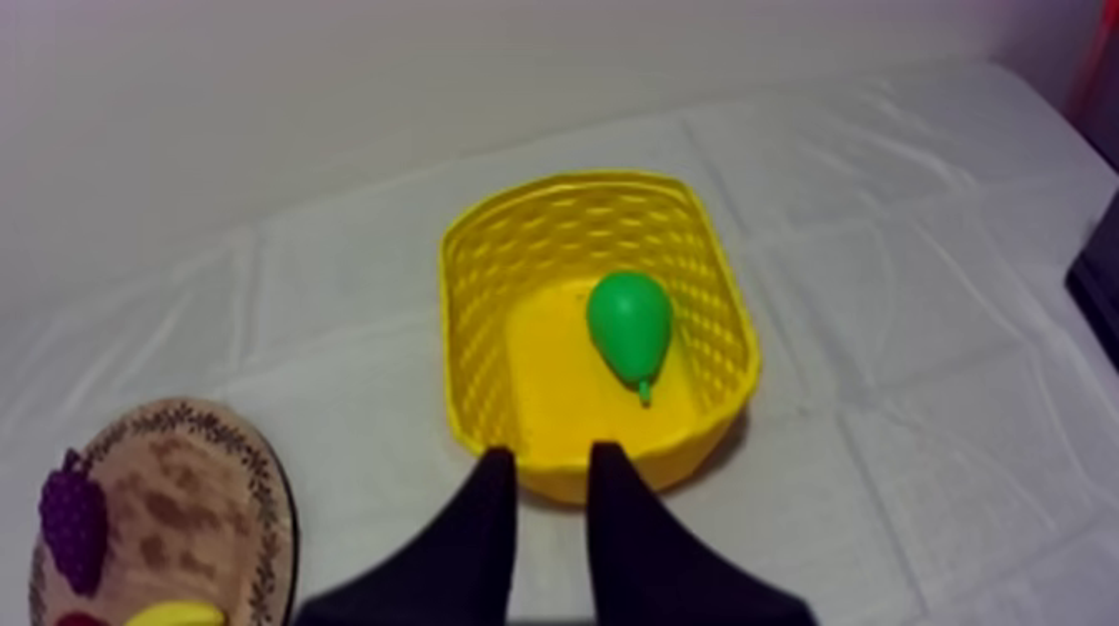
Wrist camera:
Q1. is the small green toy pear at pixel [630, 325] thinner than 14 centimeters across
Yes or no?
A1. yes

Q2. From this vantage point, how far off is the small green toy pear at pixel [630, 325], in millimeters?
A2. Around 436 millimeters.

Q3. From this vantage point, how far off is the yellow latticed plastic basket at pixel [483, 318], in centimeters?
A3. I'd estimate 46.3 centimeters.

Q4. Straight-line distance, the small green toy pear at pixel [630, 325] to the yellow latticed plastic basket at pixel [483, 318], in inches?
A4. Somewhere around 4.2 inches.

